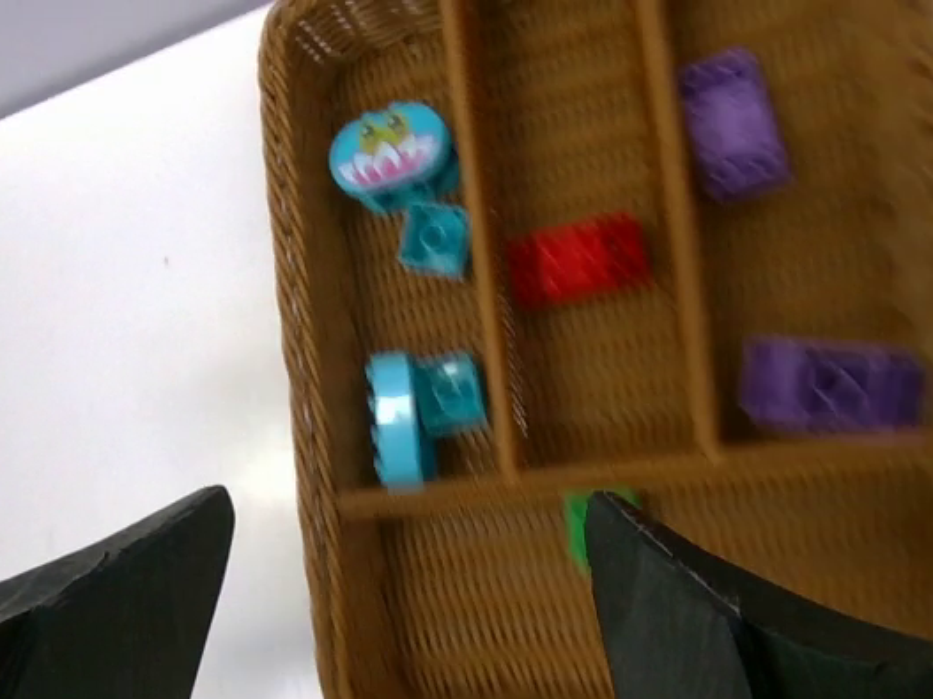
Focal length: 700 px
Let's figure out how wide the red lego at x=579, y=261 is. 1.4 inches
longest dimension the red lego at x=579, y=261 2.6 inches
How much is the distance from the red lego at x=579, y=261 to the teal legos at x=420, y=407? 4.1 inches
